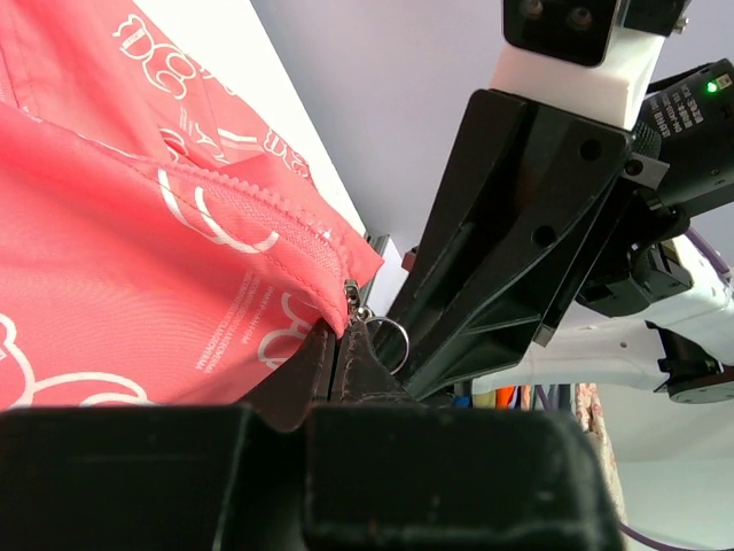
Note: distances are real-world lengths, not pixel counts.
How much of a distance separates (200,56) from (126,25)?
0.095 m

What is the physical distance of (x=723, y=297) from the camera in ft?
1.123

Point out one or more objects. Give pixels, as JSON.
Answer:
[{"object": "ring", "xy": [389, 341]}]

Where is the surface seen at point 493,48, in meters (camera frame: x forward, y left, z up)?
(0.589, -0.178, 0.304)

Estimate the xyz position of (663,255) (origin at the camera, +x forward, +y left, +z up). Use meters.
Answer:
(0.287, -0.197, 0.016)

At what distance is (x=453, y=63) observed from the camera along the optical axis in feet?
1.994

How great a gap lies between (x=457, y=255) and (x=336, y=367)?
0.287 ft

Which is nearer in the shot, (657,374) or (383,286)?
(657,374)

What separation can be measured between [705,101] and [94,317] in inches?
10.03

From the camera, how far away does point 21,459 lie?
1.26 inches

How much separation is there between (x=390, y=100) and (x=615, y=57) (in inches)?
21.01

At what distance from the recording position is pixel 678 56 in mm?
487

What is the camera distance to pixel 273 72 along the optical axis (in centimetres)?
56.1

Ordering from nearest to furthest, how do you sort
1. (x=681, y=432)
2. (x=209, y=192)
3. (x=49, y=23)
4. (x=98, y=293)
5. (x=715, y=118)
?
1. (x=209, y=192)
2. (x=98, y=293)
3. (x=715, y=118)
4. (x=49, y=23)
5. (x=681, y=432)

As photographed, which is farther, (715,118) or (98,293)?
(715,118)

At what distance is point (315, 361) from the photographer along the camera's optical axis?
10.4 centimetres

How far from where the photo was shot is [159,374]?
145 mm

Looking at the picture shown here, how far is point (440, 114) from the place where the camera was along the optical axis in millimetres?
652
